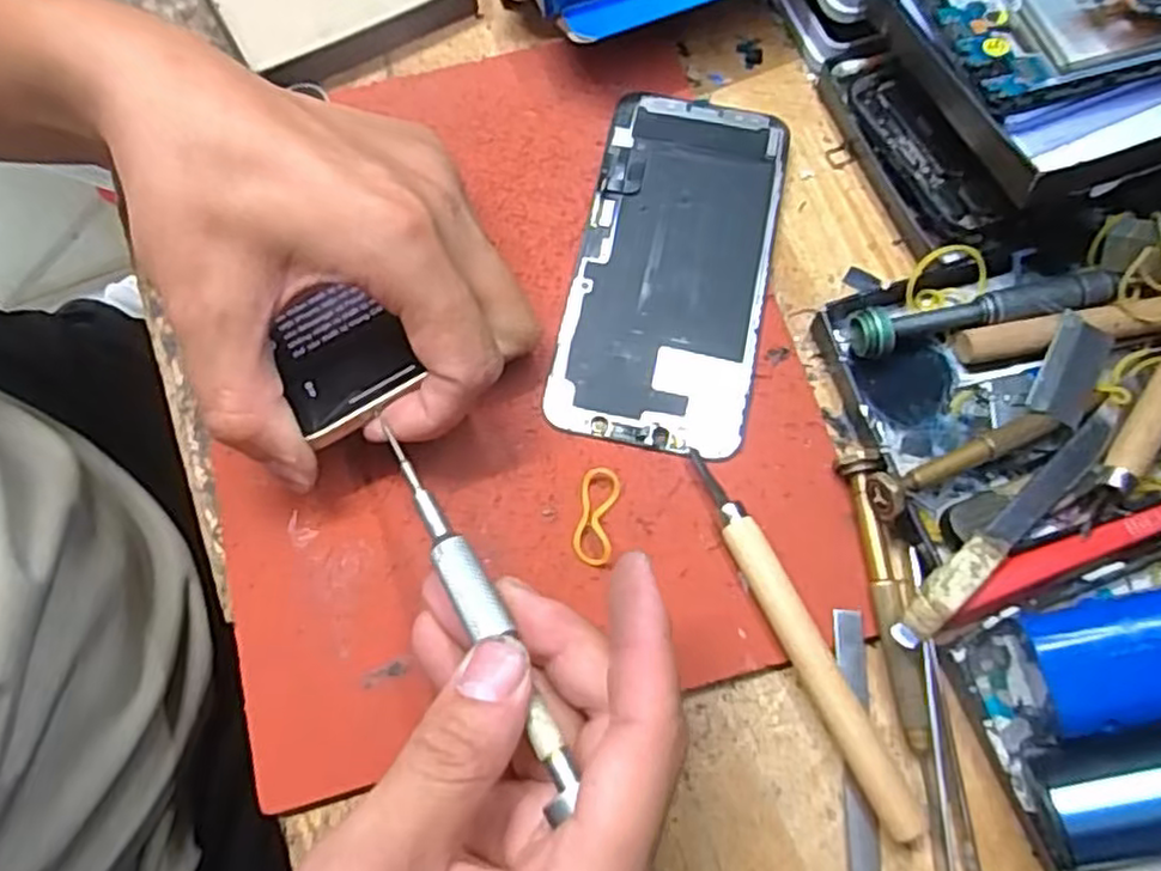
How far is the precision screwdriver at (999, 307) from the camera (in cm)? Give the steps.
Opposite edges: (847, 340), (1117, 275)
True size parallel to the image plane ≈ 9.5 cm
Apparent size = √((1117 - 847)² + (340 - 275)²) = 278 px
Focal length ≈ 800 px
Distance = focal length · true size / apparent size = 800 · 9.5 / 278 = 27.3 cm
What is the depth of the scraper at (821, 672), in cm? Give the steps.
Opposite edges: (694, 451), (915, 843)
True size parallel to the image plane ≈ 13.8 cm
Apparent size = √((915 - 694)² + (843 - 451)²) = 450 px
Distance = focal length · true size / apparent size = 800 · 13.8 / 450 = 24.5 cm
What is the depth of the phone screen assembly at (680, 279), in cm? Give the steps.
Opposite edges: (706, 103), (637, 447)
True size parallel to the image plane ≈ 12.7 cm
Apparent size = √((706 - 637)² + (447 - 103)²) = 351 px
Distance = focal length · true size / apparent size = 800 · 12.7 / 351 = 28.9 cm
